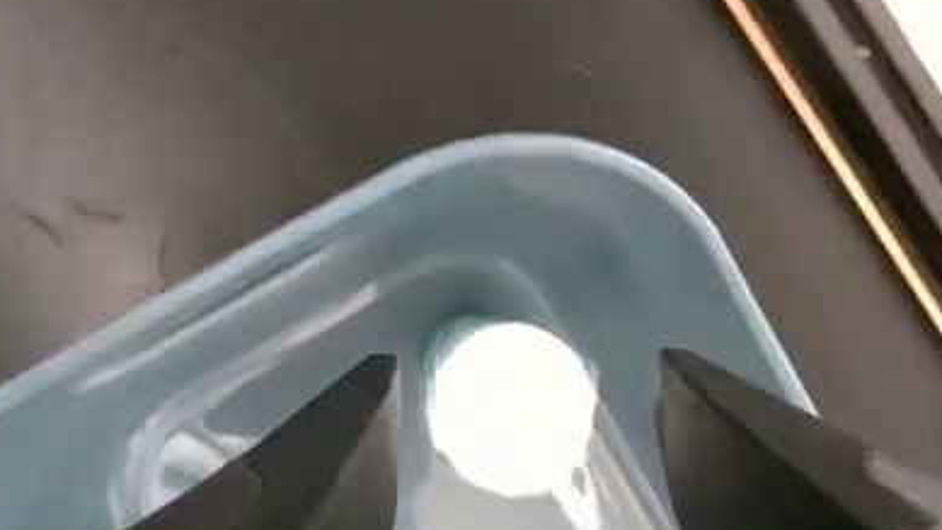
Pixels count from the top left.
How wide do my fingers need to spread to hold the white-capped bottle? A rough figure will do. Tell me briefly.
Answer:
It measures about 3 centimeters.
